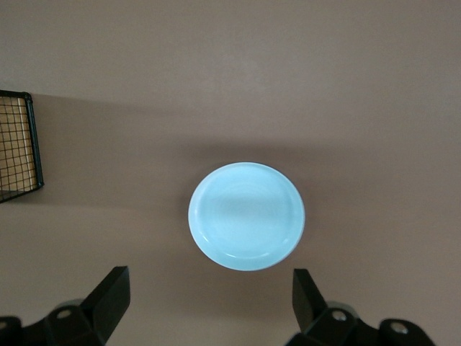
gap fingertips the plate at (247, 216):
30 centimeters
